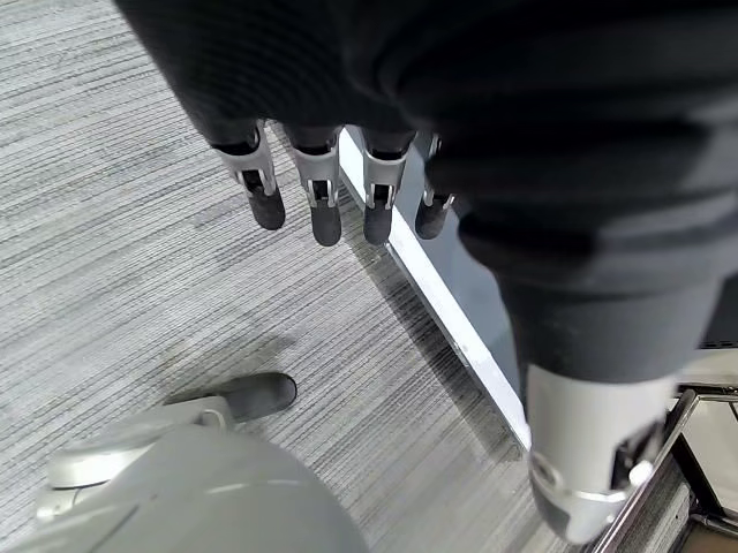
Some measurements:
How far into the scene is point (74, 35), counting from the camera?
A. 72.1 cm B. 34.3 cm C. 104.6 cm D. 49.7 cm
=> D
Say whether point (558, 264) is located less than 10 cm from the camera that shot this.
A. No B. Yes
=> B
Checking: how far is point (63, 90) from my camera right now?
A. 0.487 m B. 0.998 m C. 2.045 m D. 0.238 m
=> A
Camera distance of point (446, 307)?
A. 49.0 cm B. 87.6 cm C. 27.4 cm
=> A
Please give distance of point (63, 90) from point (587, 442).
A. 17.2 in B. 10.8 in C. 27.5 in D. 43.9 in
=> C
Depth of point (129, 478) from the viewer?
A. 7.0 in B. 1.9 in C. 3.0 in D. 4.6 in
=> A
